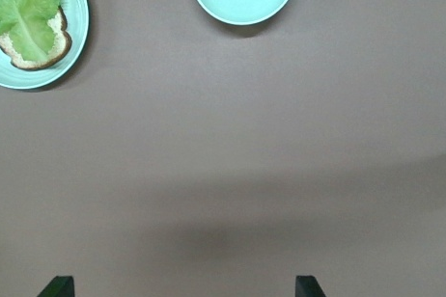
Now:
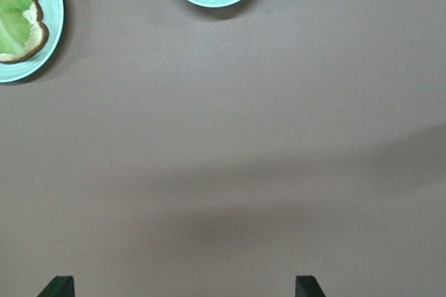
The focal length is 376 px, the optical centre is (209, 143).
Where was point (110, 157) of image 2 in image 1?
[125, 168]
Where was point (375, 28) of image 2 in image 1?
[395, 52]
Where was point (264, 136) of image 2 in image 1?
[281, 154]
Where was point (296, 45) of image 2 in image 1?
[317, 66]
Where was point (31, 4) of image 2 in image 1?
[56, 13]
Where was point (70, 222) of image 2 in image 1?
[81, 232]
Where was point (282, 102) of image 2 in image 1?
[300, 121]
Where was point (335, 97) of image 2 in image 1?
[353, 119]
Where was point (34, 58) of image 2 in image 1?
[55, 66]
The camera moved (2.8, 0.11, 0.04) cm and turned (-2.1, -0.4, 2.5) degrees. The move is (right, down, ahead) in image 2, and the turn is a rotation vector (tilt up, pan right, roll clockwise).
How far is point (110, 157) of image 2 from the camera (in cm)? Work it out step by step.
In image 1: (125, 168)
Lens distortion: small
With the camera's turn undone = (125, 168) rotated by (2.1, 0.4, -2.5) degrees = (129, 158)
Disparity in x = 129 - 110 = 19 px
Pixels from centre = 129 - 209 = -80 px
Depth = (focal length * move right - pixels from centre * move ahead) / disparity = (376 * 2.8 - (-80) * 0.04) / 19 = (1052.8 - (-3.2)) / 19 = 1056 / 19 = 55.6 cm
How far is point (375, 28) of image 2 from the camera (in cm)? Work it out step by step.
In image 1: (395, 52)
Lens distortion: small
With the camera's turn undone = (395, 52) rotated by (2.1, 0.4, -2.5) degrees = (396, 29)
Disparity in x = 396 - 375 = 21 px
Pixels from centre = 396 - 209 = 187 px
Depth = (focal length * move right - pixels from centre * move ahead) / disparity = (376 * 2.8 - 187 * 0.04) / 21 = (1052.8 - 7.48) / 21 = 1045.32 / 21 = 49.8 cm
